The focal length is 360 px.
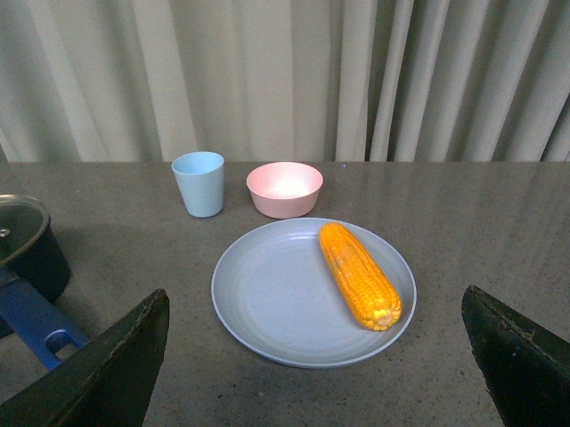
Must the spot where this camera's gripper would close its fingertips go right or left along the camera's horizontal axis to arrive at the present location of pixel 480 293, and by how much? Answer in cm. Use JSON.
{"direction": "right", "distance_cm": 4.4}

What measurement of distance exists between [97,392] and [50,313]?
26.3 cm

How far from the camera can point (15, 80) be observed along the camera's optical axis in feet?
2.155

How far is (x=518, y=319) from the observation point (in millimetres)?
82

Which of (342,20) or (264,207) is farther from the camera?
(342,20)

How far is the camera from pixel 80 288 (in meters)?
0.426

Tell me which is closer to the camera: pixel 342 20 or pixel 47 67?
pixel 342 20

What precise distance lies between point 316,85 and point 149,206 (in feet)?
1.199

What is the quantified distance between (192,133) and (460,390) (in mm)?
585

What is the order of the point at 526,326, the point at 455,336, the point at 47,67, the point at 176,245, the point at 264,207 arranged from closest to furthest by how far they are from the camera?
1. the point at 526,326
2. the point at 455,336
3. the point at 176,245
4. the point at 264,207
5. the point at 47,67

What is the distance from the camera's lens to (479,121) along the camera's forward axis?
0.683 metres

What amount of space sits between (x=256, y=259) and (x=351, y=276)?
13.1 cm

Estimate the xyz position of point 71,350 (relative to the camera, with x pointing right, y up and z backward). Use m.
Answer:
(-0.168, -0.105, -0.277)

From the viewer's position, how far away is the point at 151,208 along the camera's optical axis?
0.575 m

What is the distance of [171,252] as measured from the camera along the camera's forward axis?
48.3 centimetres

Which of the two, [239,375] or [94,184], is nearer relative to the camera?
[239,375]

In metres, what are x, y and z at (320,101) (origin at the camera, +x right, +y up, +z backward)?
(0.066, 0.219, -0.669)

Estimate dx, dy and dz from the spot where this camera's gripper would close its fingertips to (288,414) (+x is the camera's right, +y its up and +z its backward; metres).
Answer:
(-0.006, -0.144, -0.198)

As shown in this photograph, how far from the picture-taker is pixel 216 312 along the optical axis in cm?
35.6

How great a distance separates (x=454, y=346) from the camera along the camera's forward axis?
352 millimetres

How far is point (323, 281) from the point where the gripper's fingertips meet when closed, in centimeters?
32.8

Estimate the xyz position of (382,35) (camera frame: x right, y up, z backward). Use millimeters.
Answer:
(162, 304, -586)

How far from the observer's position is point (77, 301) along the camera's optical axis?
408 mm

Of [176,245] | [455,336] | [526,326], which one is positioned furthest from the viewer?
[176,245]

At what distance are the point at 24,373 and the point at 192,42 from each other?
0.529m

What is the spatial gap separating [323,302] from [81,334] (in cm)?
23.6

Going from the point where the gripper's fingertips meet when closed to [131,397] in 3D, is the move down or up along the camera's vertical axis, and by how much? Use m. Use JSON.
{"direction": "down", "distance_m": 0.018}
